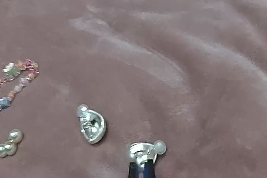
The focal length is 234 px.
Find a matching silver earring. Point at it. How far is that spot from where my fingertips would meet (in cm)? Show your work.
Where the fingertips would meet: pixel (142, 172), depth ≈ 12.9 cm
Matching silver earring: pixel (93, 125), depth ≈ 16.5 cm
Forward = object depth − fingertip depth = 16.5 − 12.9 = 3.6 cm
Right of the fingertips ≈ -3.5 cm
Down from the fingertips ≈ -2.4 cm
Distance = √(forward² + right² + down²) = √(3.6² + (-3.5)² + (-2.4)²) = 5.6 cm
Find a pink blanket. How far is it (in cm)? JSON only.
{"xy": [254, 45], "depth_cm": 16.7}
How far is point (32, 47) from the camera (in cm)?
27.3
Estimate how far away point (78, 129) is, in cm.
17.2
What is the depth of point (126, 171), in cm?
14.3
